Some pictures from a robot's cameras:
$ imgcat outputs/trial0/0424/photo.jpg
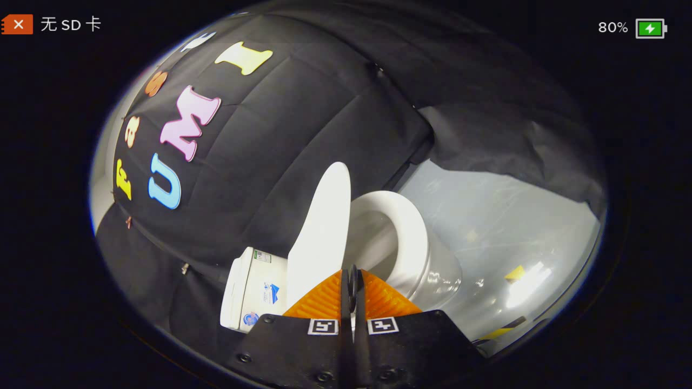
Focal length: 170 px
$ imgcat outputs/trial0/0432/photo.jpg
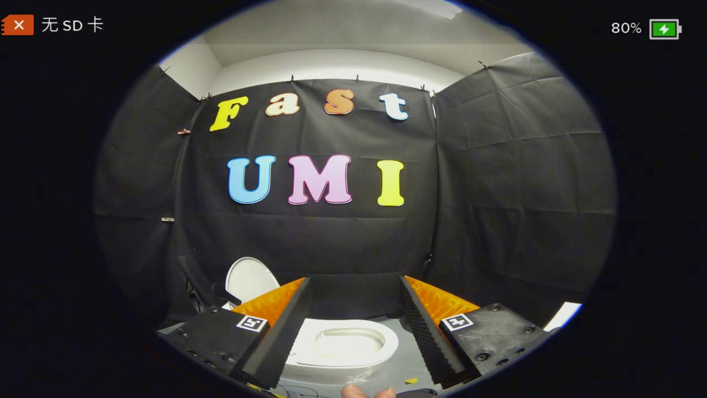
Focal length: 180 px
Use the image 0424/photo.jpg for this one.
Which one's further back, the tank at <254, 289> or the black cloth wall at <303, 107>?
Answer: the black cloth wall
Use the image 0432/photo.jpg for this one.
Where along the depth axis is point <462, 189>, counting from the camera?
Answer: roughly 88.2 centimetres
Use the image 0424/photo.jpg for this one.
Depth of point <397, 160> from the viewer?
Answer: roughly 94.0 centimetres
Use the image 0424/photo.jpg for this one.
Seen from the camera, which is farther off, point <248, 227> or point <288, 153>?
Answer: point <248, 227>
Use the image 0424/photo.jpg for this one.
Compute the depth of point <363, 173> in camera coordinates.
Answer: roughly 92.1 centimetres
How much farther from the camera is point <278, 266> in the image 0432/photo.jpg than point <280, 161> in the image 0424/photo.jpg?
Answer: 21.2 centimetres
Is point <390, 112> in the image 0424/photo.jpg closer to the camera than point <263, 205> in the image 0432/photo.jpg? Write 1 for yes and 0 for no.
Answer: 1
